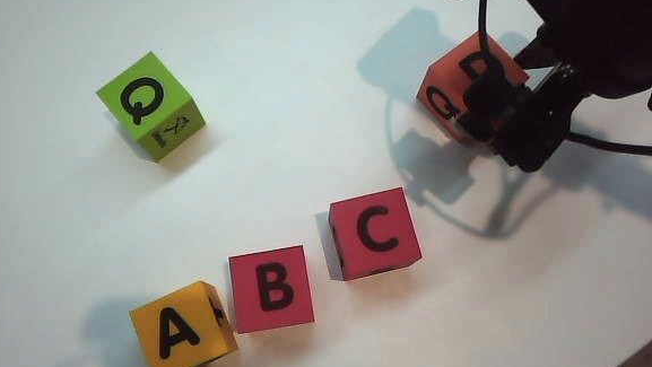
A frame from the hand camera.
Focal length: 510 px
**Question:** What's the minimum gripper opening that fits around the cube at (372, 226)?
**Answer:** approximately 0.054 metres

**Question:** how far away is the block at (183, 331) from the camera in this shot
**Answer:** approximately 0.331 metres

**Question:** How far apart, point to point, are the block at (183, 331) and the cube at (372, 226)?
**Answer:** approximately 0.141 metres

